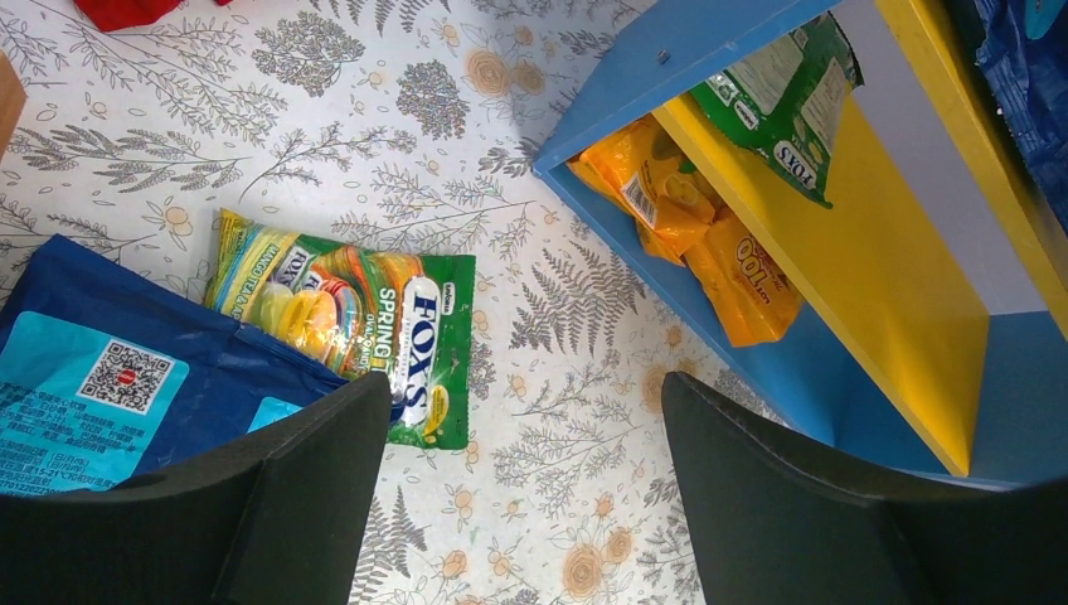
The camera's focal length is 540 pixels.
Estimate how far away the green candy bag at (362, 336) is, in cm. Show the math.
Actual size ≈ 16.0 cm
Opposite edges: (210, 308), (469, 356)
Size in pixels = √((469 − 210)² + (356 − 308)²) = 263 px
Depth = focal length × actual size / size in pixels = 540 × 16.0 / 263 = 32.9 cm
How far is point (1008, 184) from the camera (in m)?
0.28
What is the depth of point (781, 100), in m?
0.37
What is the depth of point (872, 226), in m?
0.47
